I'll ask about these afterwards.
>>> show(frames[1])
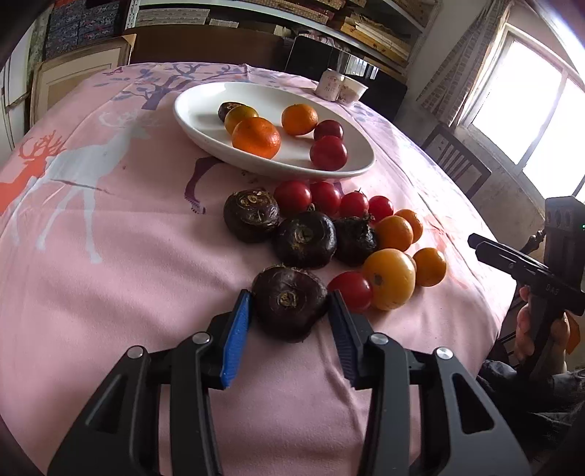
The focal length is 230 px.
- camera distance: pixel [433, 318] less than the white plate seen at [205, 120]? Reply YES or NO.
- YES.
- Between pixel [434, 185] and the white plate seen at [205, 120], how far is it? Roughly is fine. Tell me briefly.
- Around 44 cm.
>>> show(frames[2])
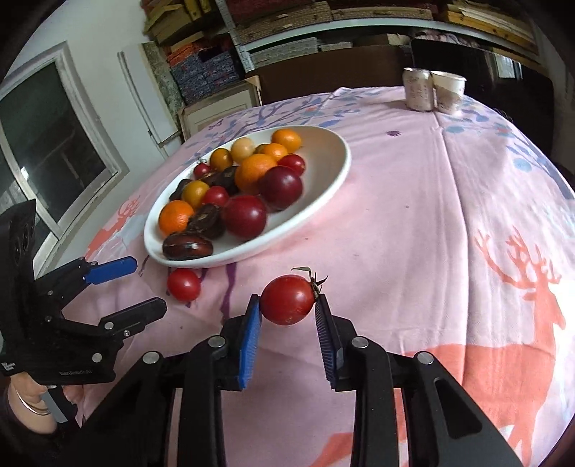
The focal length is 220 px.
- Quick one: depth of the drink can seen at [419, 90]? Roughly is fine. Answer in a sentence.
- That's 29 cm.
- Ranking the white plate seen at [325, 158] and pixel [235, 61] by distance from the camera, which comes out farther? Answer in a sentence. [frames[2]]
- Pixel [235, 61] is the more distant one.
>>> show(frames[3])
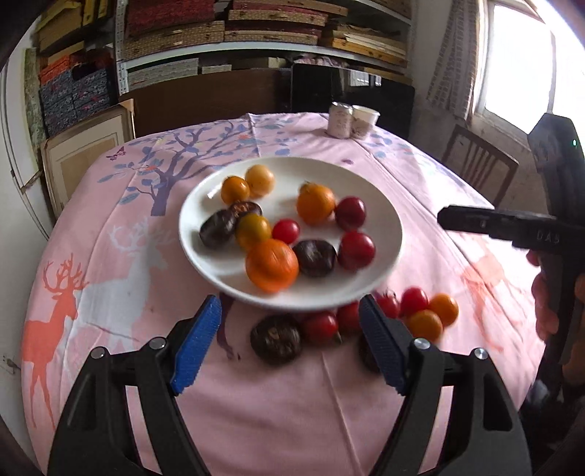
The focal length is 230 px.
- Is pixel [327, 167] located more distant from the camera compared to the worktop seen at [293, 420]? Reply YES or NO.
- YES.
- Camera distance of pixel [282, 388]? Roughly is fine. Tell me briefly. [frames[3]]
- Around 15 cm.
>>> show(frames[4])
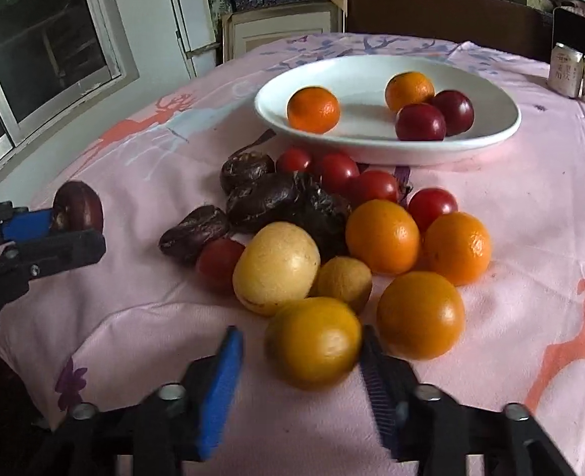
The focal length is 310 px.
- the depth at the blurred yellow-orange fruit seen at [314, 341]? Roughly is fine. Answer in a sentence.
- It's about 10 cm away.
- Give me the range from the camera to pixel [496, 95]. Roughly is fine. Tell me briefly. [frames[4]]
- Roughly 24 cm.
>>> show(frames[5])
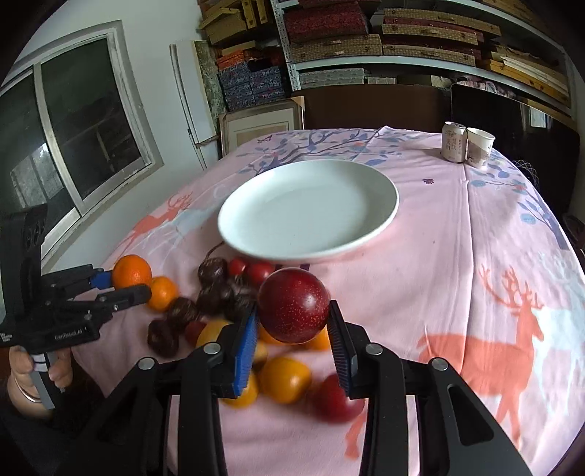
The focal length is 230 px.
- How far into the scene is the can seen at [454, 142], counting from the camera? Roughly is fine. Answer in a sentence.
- I'd say 37 cm.
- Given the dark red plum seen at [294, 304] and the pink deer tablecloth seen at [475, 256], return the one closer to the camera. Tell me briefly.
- Should be the dark red plum.
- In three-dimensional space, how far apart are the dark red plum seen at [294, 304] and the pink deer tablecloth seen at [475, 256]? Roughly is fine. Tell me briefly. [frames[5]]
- 25 cm
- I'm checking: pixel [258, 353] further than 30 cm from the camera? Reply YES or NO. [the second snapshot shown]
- NO.
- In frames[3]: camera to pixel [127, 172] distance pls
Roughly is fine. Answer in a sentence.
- I'd estimate 36 cm.
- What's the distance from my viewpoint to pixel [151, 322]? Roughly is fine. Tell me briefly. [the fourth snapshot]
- 14 cm from the camera.
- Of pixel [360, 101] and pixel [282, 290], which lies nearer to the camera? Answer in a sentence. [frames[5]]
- That would be pixel [282, 290].
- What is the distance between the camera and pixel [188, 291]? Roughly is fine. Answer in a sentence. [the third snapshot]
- Pixel [188, 291] sits about 20 cm away.
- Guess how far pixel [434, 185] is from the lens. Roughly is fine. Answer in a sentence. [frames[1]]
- The camera is 39 cm from pixel [434, 185].
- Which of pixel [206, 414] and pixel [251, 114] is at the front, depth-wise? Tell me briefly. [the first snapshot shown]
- Closer: pixel [206, 414]
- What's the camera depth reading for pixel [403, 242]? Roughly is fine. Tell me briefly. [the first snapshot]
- 17 cm.
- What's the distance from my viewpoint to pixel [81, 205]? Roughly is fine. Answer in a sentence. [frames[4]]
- It's roughly 13 cm from the lens.
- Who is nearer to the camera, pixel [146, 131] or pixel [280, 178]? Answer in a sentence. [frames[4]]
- I'd say pixel [280, 178].
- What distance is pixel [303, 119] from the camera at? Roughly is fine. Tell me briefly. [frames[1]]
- Estimated at 25 cm.
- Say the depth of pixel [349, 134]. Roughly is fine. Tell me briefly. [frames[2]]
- Roughly 31 cm.
